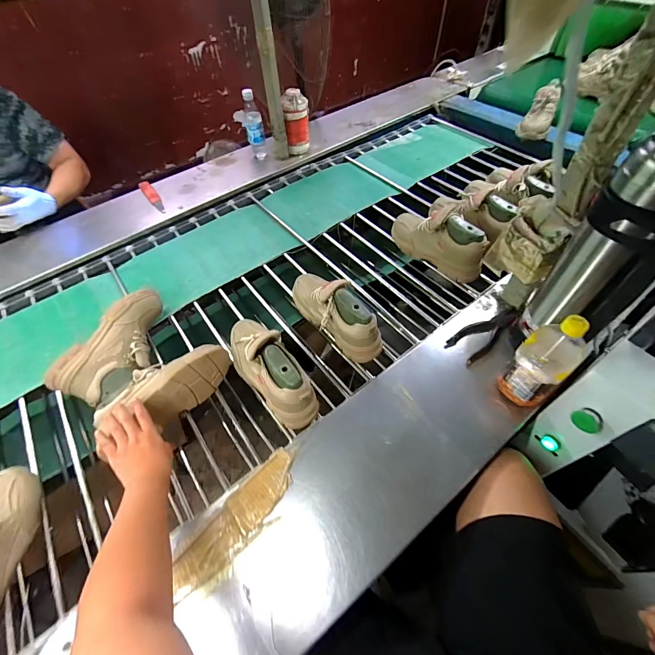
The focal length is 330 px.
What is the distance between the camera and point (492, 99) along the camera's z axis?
5.833ft

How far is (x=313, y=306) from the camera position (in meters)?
0.779

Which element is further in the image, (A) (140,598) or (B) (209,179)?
(B) (209,179)

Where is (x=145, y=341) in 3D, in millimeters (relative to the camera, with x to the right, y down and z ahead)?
(-424, 33, 775)

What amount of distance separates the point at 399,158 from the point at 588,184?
977mm

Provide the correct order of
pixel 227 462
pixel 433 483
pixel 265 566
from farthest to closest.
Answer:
pixel 227 462 → pixel 433 483 → pixel 265 566

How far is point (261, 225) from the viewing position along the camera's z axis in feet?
3.634

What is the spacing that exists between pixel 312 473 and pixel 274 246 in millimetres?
690

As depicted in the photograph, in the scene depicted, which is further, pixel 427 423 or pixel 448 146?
pixel 448 146

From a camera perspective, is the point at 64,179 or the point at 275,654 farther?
the point at 64,179

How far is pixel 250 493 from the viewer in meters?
0.558

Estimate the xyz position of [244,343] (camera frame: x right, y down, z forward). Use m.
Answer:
(-0.167, 0.032, 0.671)

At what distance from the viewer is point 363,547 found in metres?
0.509

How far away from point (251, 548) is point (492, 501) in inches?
15.76

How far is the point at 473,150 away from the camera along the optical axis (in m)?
1.346

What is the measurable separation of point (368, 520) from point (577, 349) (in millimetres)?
451

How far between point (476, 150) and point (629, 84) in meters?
1.031

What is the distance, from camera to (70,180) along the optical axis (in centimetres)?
124.7

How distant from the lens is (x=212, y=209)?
1168mm

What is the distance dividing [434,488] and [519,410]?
0.771 ft

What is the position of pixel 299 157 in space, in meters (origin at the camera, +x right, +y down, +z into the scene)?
(-0.110, -0.670, 1.312)

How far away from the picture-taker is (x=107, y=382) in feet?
2.316

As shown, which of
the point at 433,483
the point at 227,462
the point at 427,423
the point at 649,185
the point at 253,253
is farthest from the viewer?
the point at 227,462
